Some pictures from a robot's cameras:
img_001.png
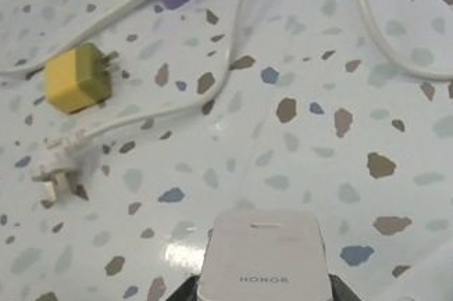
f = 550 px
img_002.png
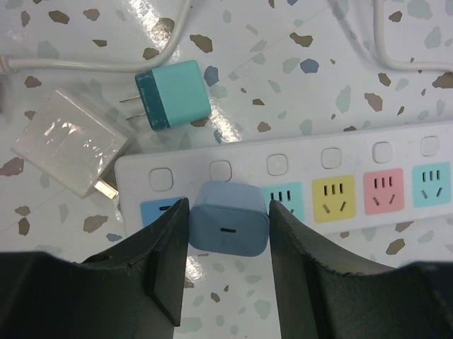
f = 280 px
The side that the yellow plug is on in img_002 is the right.
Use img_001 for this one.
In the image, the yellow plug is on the left.
